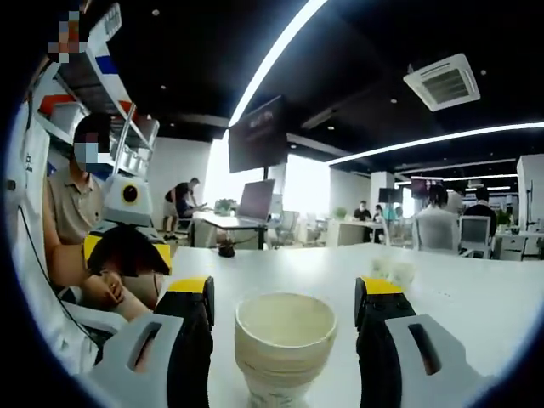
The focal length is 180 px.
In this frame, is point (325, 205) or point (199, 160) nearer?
point (199, 160)

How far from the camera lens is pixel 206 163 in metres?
4.781

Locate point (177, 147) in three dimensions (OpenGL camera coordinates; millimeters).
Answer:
(-3042, 1482, -4474)

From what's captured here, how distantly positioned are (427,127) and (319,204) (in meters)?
4.155

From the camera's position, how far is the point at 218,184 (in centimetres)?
484.5

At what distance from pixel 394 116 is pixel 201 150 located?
200.98 inches

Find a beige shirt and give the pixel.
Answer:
(72,217)

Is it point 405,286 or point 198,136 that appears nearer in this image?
point 405,286

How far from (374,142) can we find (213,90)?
4.267 m

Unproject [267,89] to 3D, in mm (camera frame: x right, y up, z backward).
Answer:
(-267, 2056, -2960)

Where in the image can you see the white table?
(476, 297)

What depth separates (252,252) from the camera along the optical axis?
2.523 feet

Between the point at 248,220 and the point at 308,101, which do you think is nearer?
the point at 248,220

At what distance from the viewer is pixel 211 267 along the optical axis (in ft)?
1.674

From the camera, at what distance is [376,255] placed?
788 mm

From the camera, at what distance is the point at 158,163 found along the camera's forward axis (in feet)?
13.820

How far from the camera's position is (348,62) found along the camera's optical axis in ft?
6.475

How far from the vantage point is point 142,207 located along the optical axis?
0.193 m

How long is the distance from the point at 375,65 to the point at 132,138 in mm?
4048
